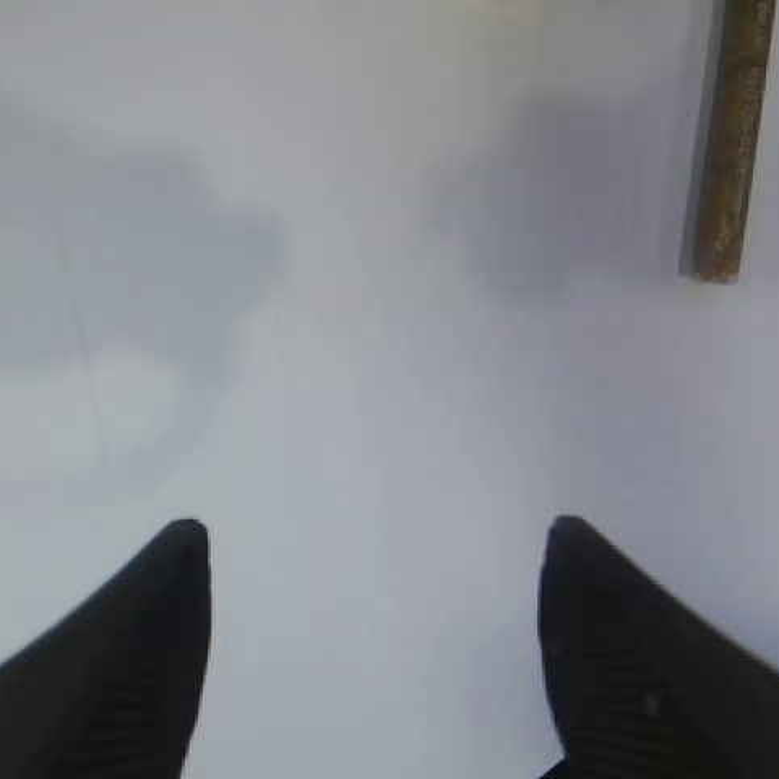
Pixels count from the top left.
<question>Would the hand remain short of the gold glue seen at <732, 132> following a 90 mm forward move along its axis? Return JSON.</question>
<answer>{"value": true}</answer>
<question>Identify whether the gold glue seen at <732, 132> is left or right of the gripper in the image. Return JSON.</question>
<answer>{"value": "right"}</answer>
